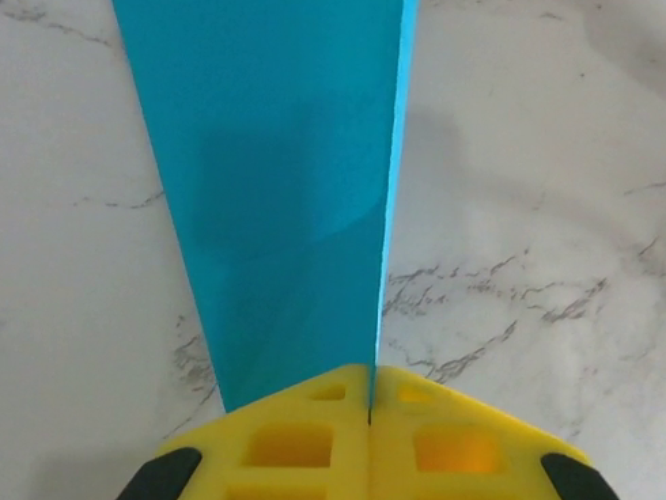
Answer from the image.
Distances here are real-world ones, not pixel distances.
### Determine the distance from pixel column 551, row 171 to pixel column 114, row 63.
Approx. 12.4 cm

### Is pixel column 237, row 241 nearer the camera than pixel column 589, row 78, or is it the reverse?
Pixel column 237, row 241

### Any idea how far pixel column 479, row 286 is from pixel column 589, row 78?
Approx. 9.5 cm

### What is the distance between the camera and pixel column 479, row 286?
Approx. 13.9 cm

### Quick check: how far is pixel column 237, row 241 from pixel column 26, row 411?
Approx. 4.9 cm

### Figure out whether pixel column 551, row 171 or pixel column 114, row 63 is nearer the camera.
Pixel column 114, row 63

